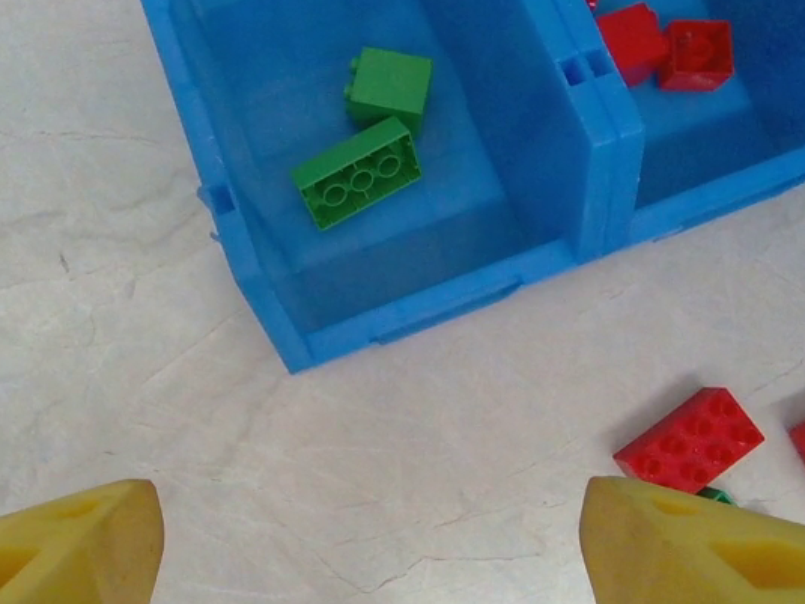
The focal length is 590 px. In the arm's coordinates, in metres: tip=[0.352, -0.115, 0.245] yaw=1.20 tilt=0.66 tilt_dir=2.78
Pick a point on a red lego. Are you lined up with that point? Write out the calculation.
Red lego: at (689, 439)
Where the gripper would land if it went straight down: (370, 441)
Offset right in the picture: about 0.160 m
Offset up in the picture: about 0.000 m
Picture right, in the arm's axes = (cos(yaw), sin(yaw)) = (cos(1.20), sin(1.20)) = (0.362, 0.932)
Picture up, in the arm's axes = (-sin(yaw), cos(yaw)) = (-0.932, 0.362)
Move = offset right * picture right + offset up * picture up = 0.160 * (0.362, 0.932) + 0.000 * (-0.932, 0.362) = (0.058, 0.149) m
Goal = tip + move = (0.352, -0.115) + (0.058, 0.149) = (0.410, 0.034) m
Distance to move = sqrt(0.058^2 + 0.149^2) = 0.160 m
Lined up (within 0.02 m)? 0.160 >= 0.02, so no
